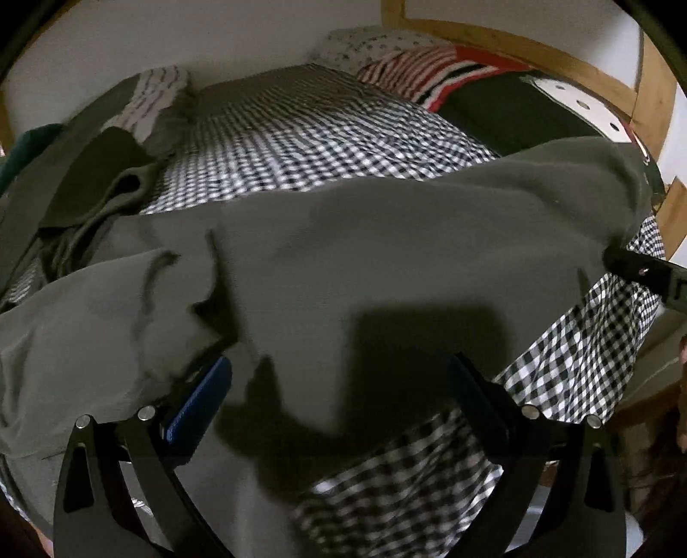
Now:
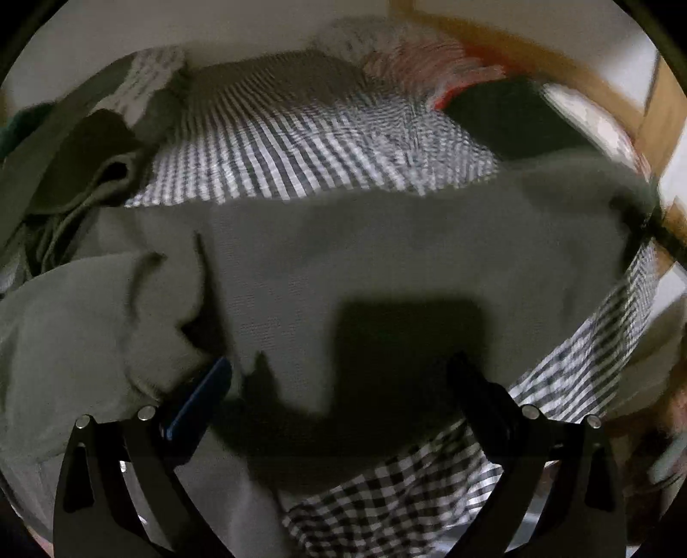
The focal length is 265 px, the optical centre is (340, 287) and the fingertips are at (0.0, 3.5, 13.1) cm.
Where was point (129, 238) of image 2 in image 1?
[144, 241]
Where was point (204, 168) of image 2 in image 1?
[214, 179]
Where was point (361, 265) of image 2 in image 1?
[368, 256]
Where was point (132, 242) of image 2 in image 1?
[147, 244]
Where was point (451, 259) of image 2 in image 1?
[452, 247]
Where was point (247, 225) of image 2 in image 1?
[258, 219]
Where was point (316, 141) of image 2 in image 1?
[320, 149]
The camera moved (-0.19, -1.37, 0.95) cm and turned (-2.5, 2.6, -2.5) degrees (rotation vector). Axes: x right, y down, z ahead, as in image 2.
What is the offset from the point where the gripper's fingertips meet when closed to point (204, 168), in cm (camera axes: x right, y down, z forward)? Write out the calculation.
Same point in image 1: (214, 179)
Lens distortion: too large to triangulate
Estimated depth ≈ 25.7 cm
Right of the camera ≈ -15.9 cm
Down from the camera ≈ -13.9 cm
From the fingertips = (right, down, depth) − fingertips = (-15.9, -13.9, 25.7) − (0.0, 3.5, 13.1) = (-15.9, -17.4, 12.6) cm
If I closed now, would that point be between the fingertips? no
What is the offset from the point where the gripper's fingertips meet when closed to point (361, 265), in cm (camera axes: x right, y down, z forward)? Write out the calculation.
Same point in image 1: (368, 256)
Lens distortion: small
With the camera's turn undone = (368, 256) rotated by (2.5, -2.6, 2.5) degrees = (358, 245)
Disparity in y = 245 − 265 = -20 px
Pixels from centre = 245 − 287 = -42 px
Depth = (focal length × move down − pixels from centre × move ahead) / disparity = (265 × (-1.37) − (-42) × 0.95) / (-20) = (-363.05 − (-39.9)) / (-20) = -323.15 / (-20) = 16.2 cm
Right of the camera = (x − centre x) × depth / focal length = (361 − 340) × 16.2 / 265 = 1.3 cm
Down from the camera = (y − centre y) × depth / focal length = (265 − 287) × 16.2 / 265 = -1.3 cm
From the fingertips = (right, down, depth) − fingertips = (1.3, -1.3, 16.2) − (0.0, 3.5, 13.1) = (1.3, -4.8, 3.1) cm
If I closed now, would that point be between the fingertips? no
